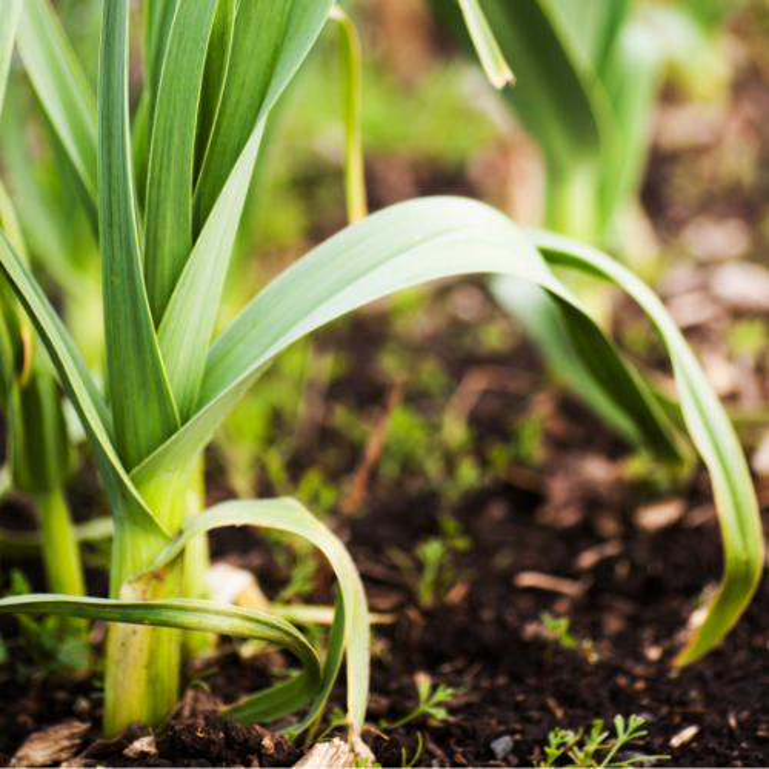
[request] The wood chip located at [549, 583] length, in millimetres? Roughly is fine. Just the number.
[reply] 35
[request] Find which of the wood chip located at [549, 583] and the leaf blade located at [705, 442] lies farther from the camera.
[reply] wood chip
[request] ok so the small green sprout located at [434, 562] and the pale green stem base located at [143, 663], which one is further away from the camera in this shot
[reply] small green sprout
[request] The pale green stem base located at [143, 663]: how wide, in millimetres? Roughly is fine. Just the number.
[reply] 28
